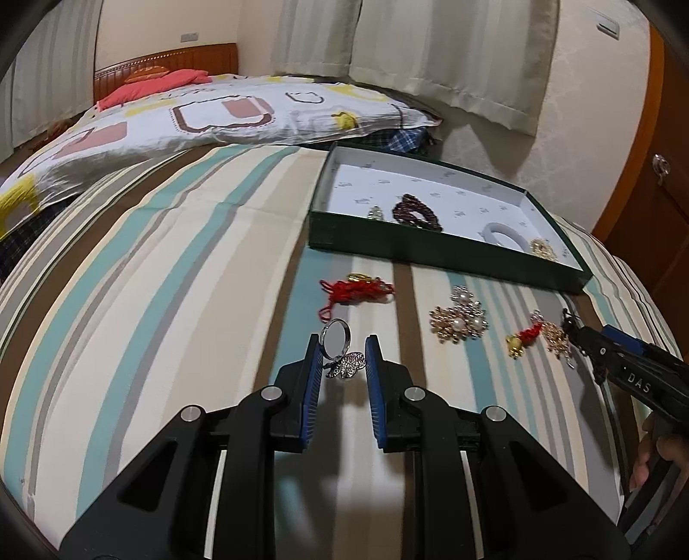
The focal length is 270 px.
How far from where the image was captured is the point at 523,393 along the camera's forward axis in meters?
0.143

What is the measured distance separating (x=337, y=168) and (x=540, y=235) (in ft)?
1.063

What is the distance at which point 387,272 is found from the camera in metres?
0.211

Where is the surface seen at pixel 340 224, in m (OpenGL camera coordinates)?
(-0.003, 0.041, -0.202)

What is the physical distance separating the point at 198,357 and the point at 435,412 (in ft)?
0.433

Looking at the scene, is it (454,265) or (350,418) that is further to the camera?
(454,265)

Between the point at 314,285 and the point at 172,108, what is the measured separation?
67.7cm

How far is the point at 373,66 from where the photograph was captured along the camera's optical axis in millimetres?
884

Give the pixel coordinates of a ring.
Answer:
(338, 351)

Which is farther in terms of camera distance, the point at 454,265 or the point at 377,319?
the point at 454,265

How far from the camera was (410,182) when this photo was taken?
1.163 feet

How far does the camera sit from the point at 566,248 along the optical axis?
0.266 metres

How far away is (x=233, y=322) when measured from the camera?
0.515 ft

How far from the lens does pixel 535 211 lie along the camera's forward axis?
1.103 feet

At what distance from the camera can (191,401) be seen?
4.53 inches

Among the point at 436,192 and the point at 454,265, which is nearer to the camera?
the point at 454,265

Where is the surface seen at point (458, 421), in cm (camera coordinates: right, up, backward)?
(3.3, -4.2, -6.4)

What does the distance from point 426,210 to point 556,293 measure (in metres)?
0.184
